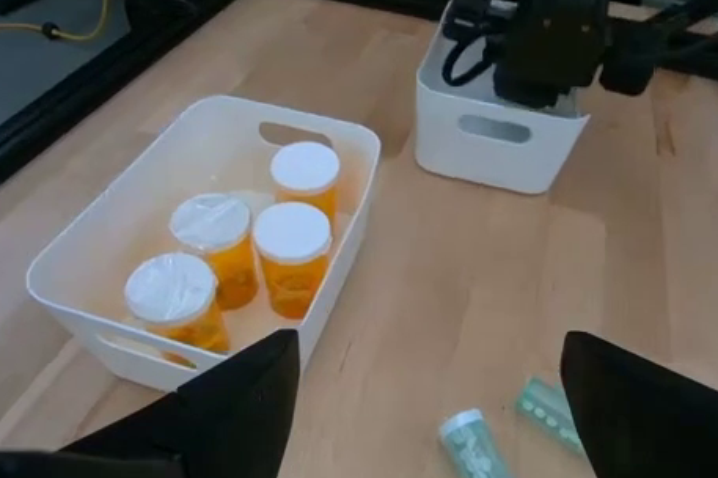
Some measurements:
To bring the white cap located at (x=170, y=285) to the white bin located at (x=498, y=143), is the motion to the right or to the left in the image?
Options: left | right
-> right
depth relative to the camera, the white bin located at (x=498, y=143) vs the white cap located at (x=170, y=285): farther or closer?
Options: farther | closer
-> farther
